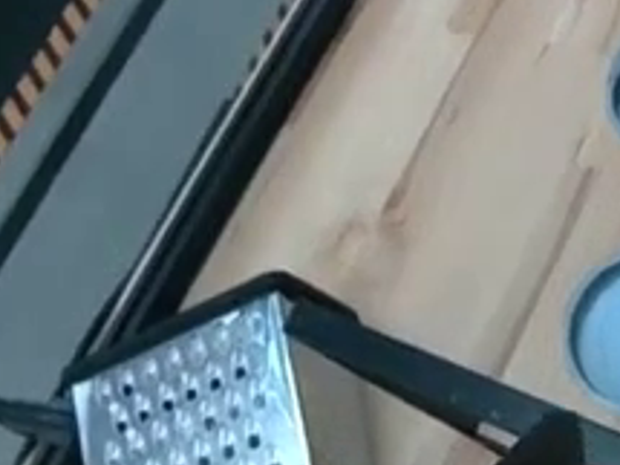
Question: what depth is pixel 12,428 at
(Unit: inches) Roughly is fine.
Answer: 22

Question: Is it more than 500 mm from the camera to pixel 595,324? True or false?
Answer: false

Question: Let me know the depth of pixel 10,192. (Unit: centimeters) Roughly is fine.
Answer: 221

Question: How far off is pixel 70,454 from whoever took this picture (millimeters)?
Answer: 537

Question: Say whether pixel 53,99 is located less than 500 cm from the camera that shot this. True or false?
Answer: true

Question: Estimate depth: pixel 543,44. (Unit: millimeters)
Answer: 502

